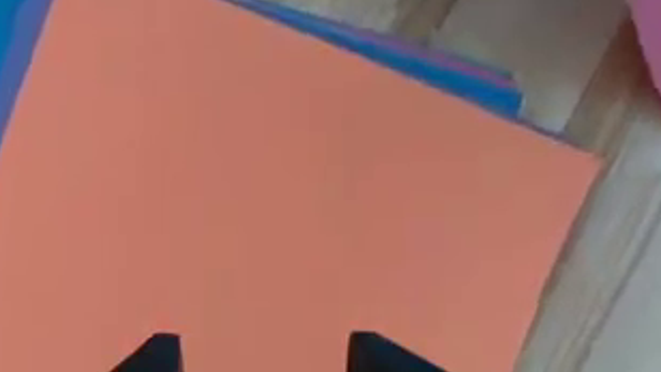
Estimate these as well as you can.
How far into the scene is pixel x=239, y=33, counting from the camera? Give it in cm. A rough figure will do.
28

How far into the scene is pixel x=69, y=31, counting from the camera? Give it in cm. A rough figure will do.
27

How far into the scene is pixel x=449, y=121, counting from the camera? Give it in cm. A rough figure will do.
31

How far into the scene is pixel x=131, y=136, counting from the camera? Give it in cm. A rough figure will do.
27

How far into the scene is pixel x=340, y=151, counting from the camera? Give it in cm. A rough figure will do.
29

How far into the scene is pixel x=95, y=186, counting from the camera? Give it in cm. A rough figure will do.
27

